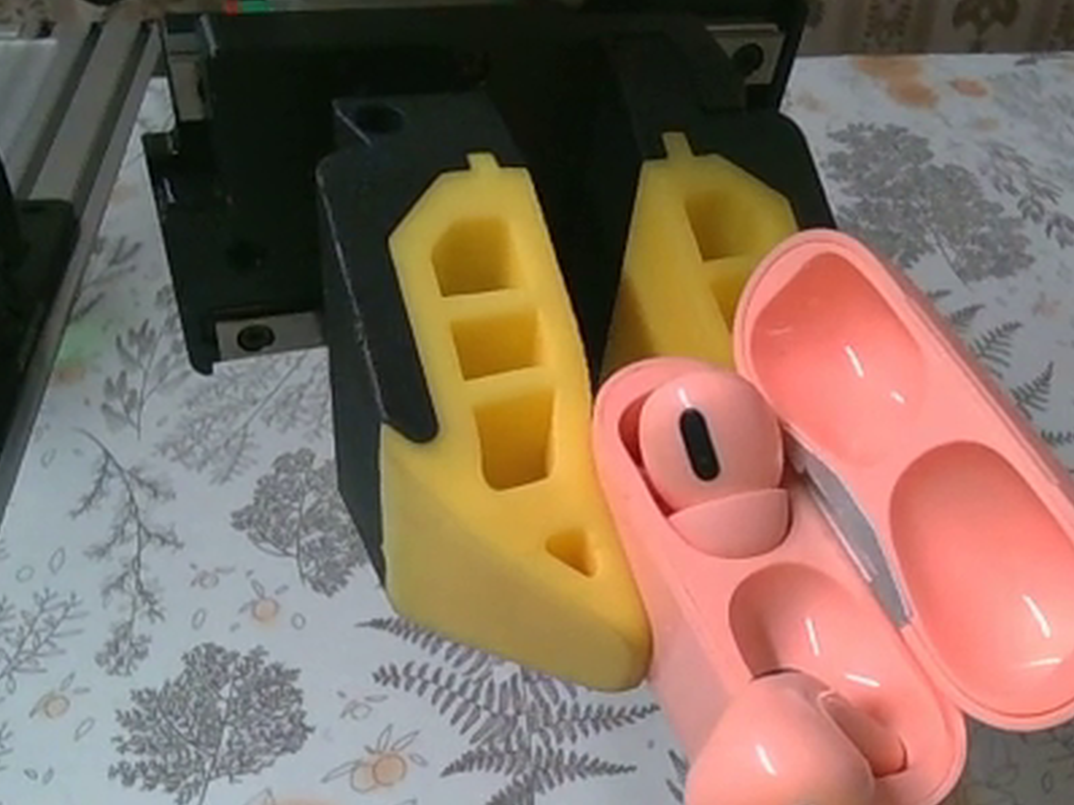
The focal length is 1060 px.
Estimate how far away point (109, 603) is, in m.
0.37
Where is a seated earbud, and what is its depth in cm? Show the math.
Location: (711, 447)
Opposite edges: (687, 377), (746, 554)
Apparent size = √((746 − 687)² + (554 − 377)²) = 187 px
Actual size ≈ 1.9 cm
Depth = focal length × actual size ÷ apparent size = 1060 × 1.9 ÷ 187 = 10.8 cm
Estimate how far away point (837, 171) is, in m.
0.58
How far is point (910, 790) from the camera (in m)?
0.10
